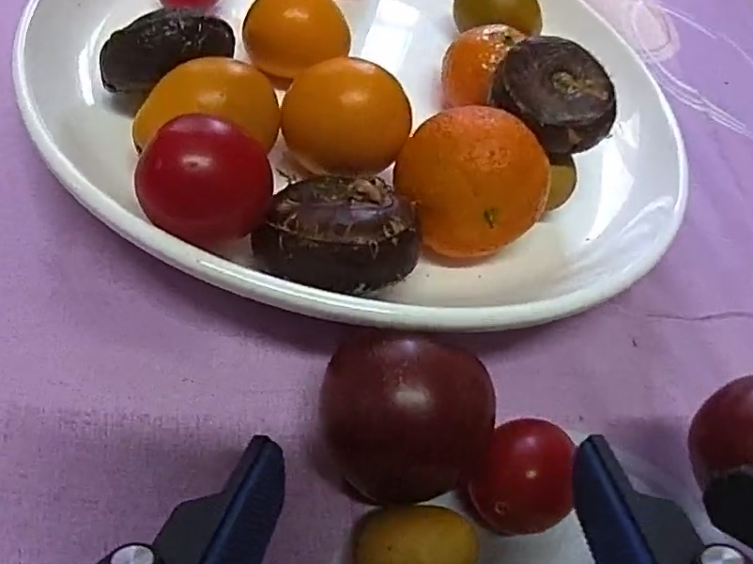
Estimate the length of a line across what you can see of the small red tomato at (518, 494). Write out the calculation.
Actual size ~ 3.1 cm
Edges: (498, 534), (556, 425)
Size in pixels = sqrt((556 - 498)**2 + (534 - 425)**2) = 123 px
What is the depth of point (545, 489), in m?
0.130
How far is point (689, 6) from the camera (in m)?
0.408
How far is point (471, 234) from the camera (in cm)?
15.5
